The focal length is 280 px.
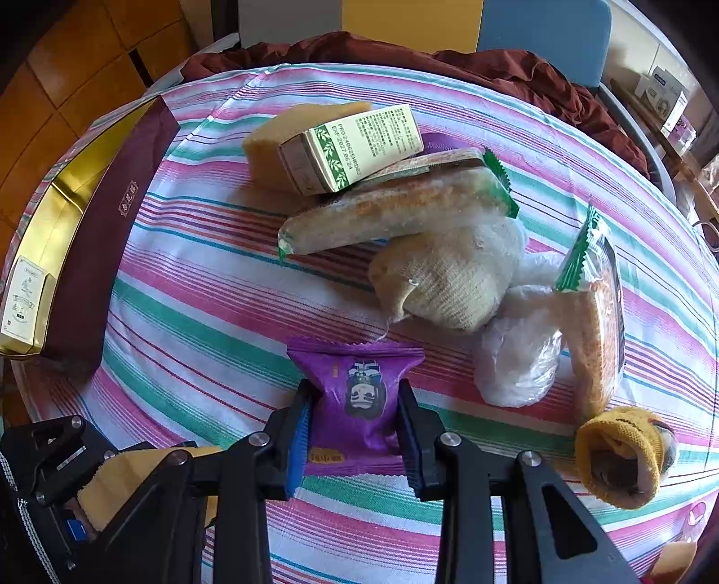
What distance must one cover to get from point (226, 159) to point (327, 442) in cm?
21.0

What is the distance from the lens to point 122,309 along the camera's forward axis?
142 mm

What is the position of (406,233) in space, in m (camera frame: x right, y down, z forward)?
(0.021, -0.031, 0.104)

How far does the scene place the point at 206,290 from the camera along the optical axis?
5.56 inches

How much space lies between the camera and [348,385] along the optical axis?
0.09 metres

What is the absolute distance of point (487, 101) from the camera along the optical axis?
200 millimetres

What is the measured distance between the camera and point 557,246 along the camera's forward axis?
0.14 meters

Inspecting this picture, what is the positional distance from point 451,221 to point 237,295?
11.1 cm

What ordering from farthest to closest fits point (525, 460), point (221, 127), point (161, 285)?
point (221, 127)
point (161, 285)
point (525, 460)

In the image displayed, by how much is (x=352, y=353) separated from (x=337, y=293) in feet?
0.14

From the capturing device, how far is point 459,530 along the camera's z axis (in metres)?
0.04

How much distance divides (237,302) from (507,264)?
129 millimetres

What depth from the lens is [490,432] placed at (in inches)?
4.41

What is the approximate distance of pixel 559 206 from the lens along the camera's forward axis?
155mm

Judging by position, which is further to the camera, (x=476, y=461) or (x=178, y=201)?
(x=178, y=201)

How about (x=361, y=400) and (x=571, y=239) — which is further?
(x=571, y=239)

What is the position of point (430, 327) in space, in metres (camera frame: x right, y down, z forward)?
(0.037, 0.007, 0.130)
